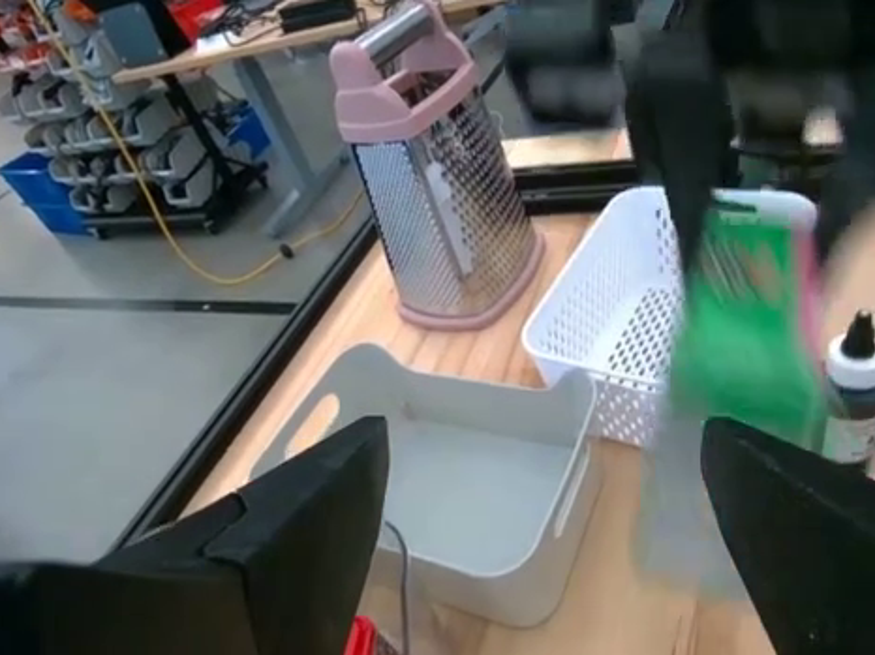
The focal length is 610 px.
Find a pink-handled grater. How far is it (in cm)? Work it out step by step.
Position in the image: (462, 244)
Edges: (368, 195), (500, 145)
Span in pixels = sqrt((500 - 368)**2 + (195 - 145)**2) = 141 px
True span ~ 12.4 cm
Distance = focal length * true span / span in pixels = 610 * 12.4 / 141 = 53.6 cm
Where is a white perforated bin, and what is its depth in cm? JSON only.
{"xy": [599, 327], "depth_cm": 47.3}
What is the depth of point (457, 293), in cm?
53.8
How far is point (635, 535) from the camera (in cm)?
36.6
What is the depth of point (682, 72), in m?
0.179
